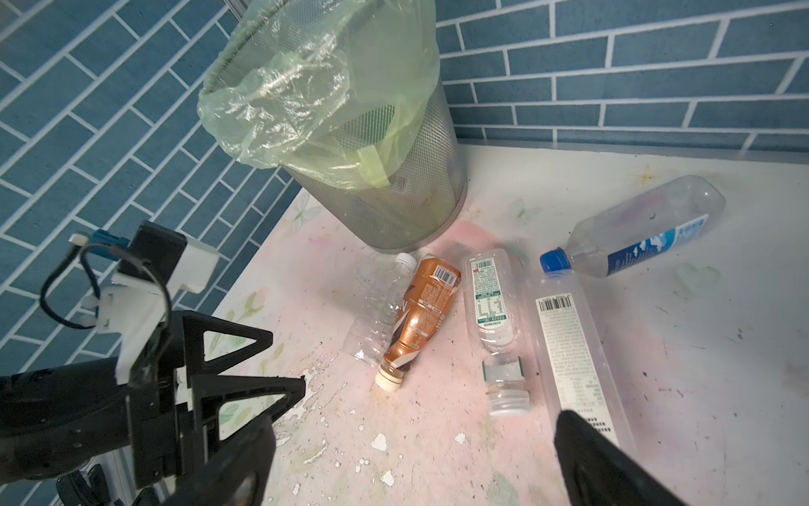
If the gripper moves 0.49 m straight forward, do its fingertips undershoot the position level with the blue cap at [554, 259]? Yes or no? No
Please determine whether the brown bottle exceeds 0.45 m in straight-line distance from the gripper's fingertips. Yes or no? No
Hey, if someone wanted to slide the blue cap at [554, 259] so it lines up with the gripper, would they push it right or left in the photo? Left
